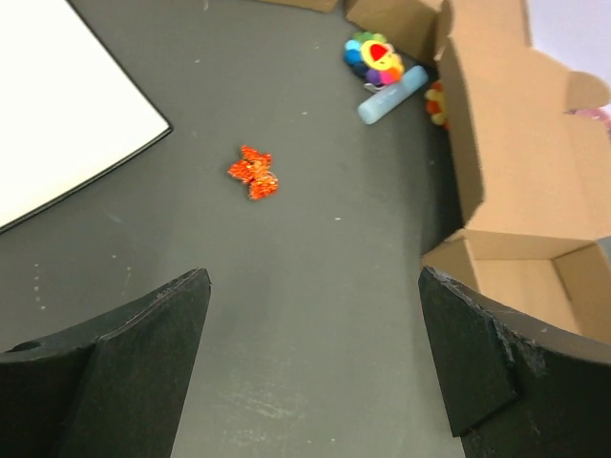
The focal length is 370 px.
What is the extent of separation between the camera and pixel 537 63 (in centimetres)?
49.1

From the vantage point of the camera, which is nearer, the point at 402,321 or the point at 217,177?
the point at 217,177

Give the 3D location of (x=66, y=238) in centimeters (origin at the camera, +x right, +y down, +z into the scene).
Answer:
(-15.6, 0.5, 23.6)

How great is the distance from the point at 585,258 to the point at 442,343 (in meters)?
0.472

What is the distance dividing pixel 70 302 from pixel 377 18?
1.326 feet

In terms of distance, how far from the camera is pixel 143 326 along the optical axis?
0.094m

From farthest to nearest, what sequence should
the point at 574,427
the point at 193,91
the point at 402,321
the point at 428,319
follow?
1. the point at 402,321
2. the point at 193,91
3. the point at 428,319
4. the point at 574,427

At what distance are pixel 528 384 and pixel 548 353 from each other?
0.010 metres

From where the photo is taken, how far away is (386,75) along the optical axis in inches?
15.86

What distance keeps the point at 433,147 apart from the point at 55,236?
1.267 ft

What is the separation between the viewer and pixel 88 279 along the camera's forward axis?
237mm

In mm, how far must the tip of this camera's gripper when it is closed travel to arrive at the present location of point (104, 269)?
165

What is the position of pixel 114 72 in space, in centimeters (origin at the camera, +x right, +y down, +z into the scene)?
(-13.6, -11.0, 25.6)

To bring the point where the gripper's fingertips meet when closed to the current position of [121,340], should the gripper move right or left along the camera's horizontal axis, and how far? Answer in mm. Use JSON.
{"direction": "left", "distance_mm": 44}

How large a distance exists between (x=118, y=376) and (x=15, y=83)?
0.772ft

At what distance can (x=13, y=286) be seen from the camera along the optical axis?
21.7 cm

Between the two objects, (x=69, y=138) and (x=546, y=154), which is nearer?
(x=69, y=138)

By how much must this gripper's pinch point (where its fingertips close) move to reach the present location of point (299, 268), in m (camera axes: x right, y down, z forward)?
(-0.010, 0.014, 0.165)

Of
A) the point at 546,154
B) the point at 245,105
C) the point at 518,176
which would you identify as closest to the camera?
the point at 245,105

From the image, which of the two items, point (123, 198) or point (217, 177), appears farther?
point (217, 177)

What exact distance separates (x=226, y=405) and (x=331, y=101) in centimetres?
29.1

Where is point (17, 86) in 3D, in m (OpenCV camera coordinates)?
(-0.180, -0.088, 0.228)

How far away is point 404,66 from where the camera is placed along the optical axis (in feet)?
1.480

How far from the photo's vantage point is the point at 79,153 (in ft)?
0.771

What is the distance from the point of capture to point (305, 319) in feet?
1.005

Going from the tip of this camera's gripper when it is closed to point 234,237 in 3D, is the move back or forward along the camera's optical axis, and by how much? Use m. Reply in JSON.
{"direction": "forward", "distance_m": 0.143}

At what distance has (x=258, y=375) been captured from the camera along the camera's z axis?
27.6 cm
